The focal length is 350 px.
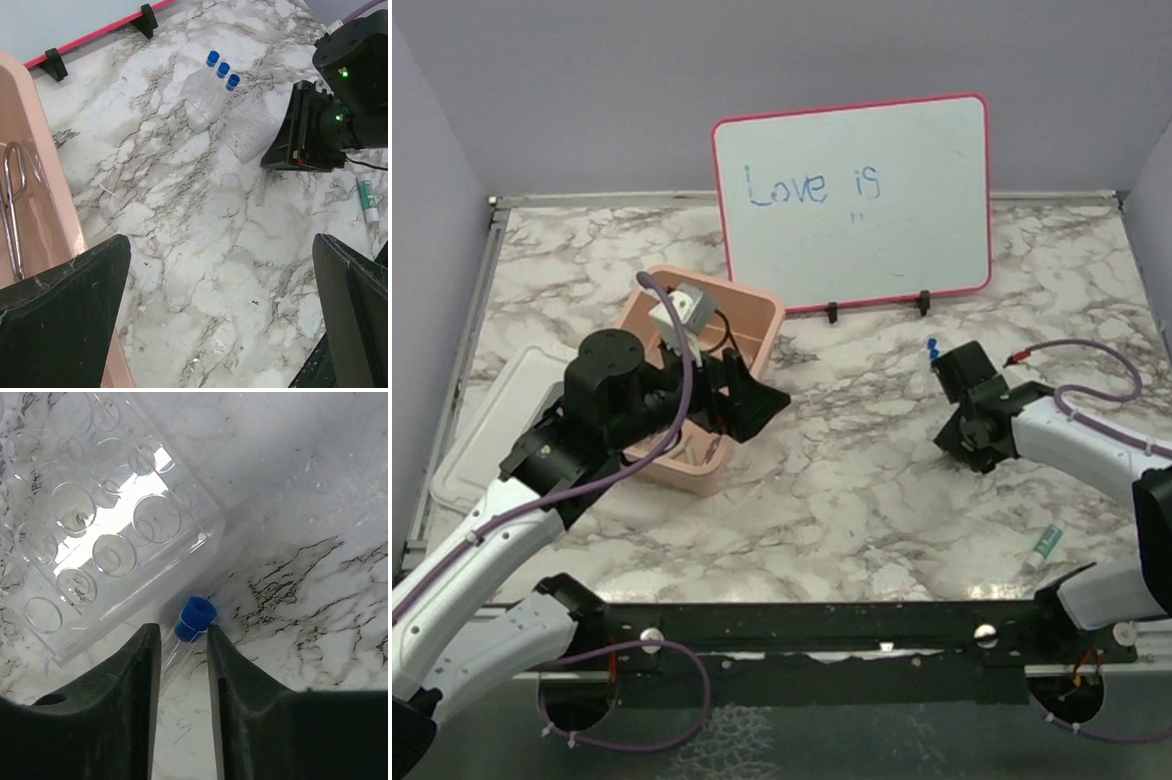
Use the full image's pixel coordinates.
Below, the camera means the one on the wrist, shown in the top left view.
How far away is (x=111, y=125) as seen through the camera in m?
0.44

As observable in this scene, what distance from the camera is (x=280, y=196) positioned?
48.1cm

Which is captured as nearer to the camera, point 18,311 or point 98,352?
point 18,311

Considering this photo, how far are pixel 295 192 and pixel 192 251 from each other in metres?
0.18

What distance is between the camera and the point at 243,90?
53.5cm

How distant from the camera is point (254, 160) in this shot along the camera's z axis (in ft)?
1.61

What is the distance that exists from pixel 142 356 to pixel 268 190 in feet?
0.85

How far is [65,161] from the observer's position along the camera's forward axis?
402 mm

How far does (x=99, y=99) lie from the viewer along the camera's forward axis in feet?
1.47

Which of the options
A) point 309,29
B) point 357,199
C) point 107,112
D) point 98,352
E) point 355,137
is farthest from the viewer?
point 309,29

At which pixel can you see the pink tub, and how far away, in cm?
[49, 146], 24.9 cm

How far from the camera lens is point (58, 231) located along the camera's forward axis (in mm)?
243

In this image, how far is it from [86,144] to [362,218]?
1.334 ft

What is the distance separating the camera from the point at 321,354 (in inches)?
16.04

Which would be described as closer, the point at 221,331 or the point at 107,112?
the point at 221,331

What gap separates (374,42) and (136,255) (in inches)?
11.86

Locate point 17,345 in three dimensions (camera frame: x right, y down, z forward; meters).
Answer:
(-0.036, 0.031, 0.076)

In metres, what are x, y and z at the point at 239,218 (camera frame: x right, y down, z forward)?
(0.059, 0.032, 0.446)
